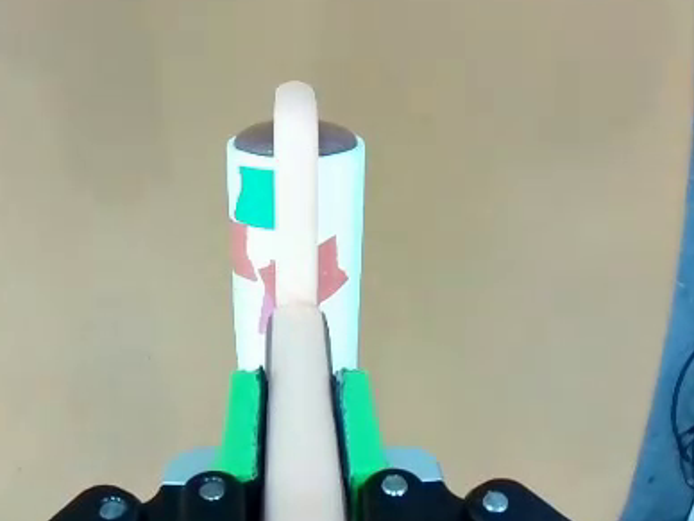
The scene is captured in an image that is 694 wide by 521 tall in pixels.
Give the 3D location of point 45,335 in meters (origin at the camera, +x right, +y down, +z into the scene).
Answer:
(-0.190, 0.048, 0.376)

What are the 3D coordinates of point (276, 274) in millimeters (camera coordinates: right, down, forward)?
(-21, 4, 194)

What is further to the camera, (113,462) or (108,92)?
(113,462)

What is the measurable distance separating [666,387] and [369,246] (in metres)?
1.165

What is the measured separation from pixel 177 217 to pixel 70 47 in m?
0.118

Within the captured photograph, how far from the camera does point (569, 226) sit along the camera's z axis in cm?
39.4

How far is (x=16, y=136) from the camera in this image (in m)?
0.342

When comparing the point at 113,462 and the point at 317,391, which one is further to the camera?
the point at 113,462

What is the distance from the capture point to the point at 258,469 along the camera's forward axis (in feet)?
0.418

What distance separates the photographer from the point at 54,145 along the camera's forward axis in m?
0.346

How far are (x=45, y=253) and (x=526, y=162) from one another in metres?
0.298

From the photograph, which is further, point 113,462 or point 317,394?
point 113,462

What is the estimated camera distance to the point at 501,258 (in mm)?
394

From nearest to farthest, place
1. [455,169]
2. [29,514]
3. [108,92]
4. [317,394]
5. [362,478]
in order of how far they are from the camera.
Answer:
[362,478], [317,394], [108,92], [455,169], [29,514]

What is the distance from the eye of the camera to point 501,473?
0.435 m

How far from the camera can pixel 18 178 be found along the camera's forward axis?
0.349m

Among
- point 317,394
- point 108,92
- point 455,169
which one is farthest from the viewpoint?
point 455,169

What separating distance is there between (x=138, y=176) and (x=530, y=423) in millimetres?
305

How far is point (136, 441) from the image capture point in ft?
1.317

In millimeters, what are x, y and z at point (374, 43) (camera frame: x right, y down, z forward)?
(16, -122, 352)

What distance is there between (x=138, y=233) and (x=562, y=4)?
290mm

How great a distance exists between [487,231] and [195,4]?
218 mm

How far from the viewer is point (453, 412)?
1.377 feet
